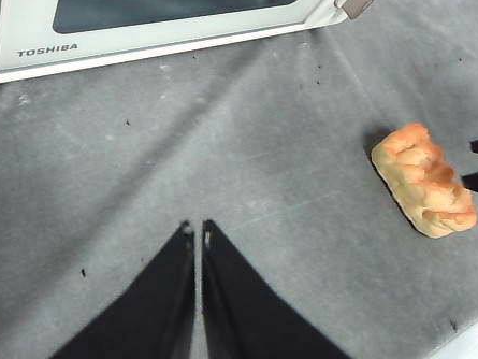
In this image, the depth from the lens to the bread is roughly 16.8 inches.
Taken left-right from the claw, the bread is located 8.1 inches to the right.
